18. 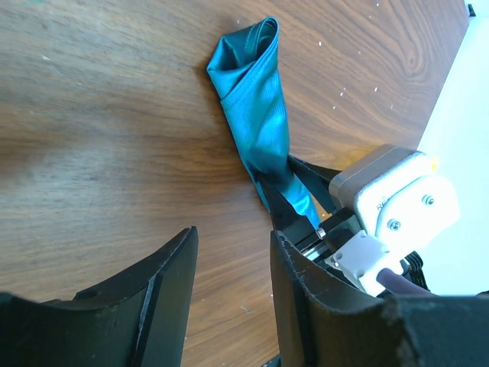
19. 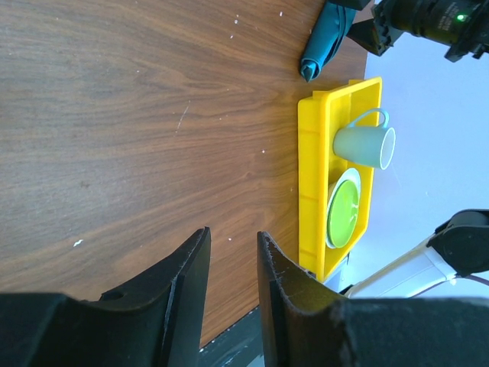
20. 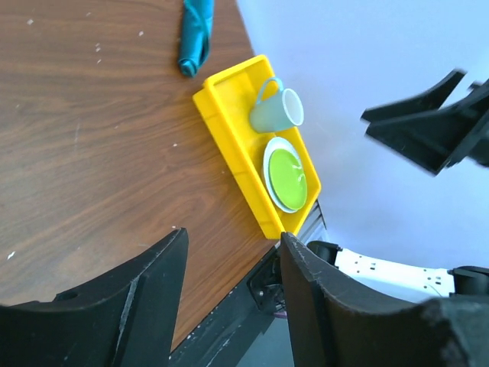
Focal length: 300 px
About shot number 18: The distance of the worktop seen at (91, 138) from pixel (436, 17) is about 22.3 inches.
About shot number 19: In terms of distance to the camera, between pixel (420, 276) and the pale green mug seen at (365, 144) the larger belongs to the pale green mug seen at (365, 144).
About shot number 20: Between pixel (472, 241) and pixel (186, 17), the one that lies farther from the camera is pixel (472, 241).
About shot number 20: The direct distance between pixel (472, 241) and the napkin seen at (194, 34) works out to 30.7 inches.
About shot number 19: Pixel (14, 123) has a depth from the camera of 8.5 inches.
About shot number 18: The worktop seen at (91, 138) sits 6.9 inches from the camera.
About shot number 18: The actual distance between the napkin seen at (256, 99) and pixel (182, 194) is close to 3.7 inches.
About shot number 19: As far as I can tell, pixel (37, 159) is 9.2 inches from the camera.
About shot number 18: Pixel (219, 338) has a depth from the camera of 14.5 inches.
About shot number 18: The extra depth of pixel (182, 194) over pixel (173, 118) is 1.3 inches.
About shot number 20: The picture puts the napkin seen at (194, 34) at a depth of 22.1 inches.
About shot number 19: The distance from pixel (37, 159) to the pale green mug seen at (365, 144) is 20.8 inches.
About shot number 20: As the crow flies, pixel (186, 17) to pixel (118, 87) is 9.2 inches.
